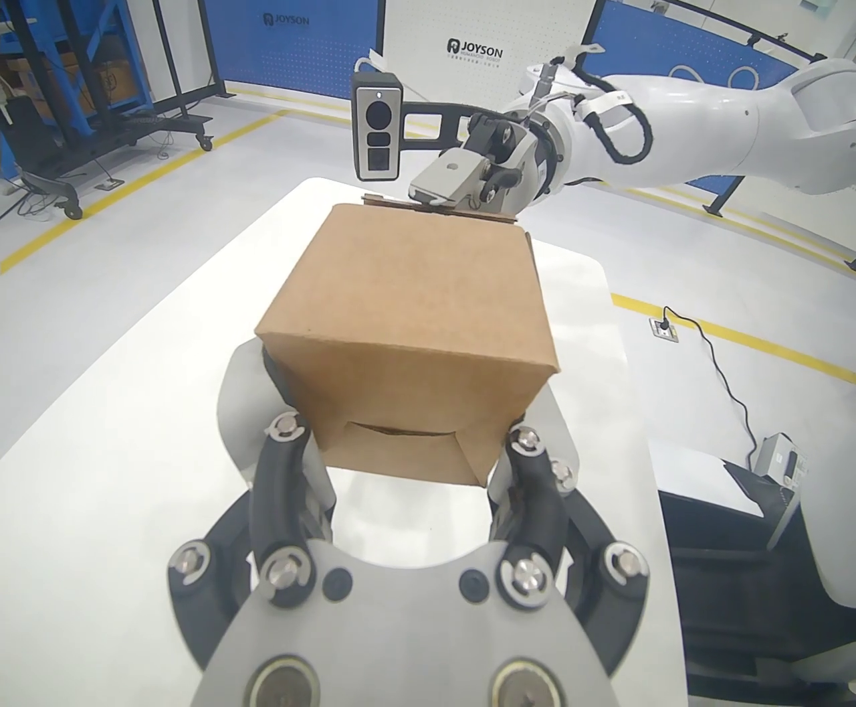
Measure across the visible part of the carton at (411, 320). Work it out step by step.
True span ≈ 10.5 cm
Edge pixels: (387, 474), (429, 213)
Apparent span = sqrt((429 - 387)^2 + (474 - 213)^2) = 264 px
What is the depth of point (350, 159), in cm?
216.5
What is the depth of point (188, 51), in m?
2.411
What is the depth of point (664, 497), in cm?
57.4
